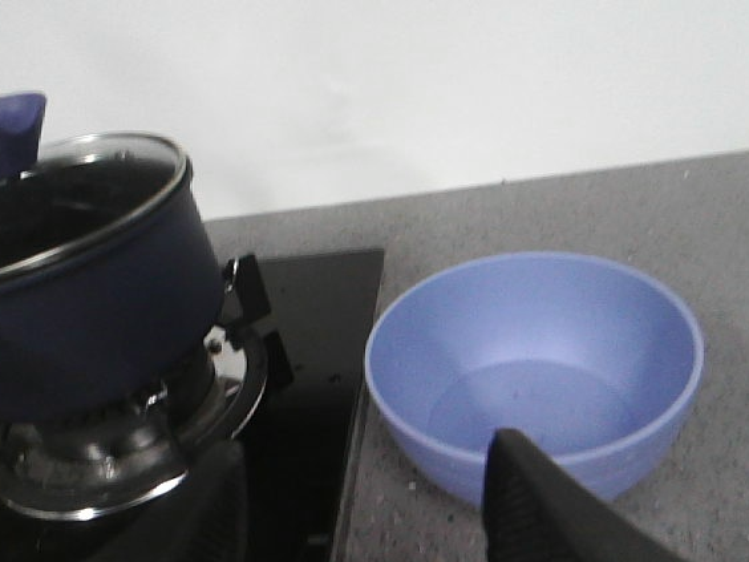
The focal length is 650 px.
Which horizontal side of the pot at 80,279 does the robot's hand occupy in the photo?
right
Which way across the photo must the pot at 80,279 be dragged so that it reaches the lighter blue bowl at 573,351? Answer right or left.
right
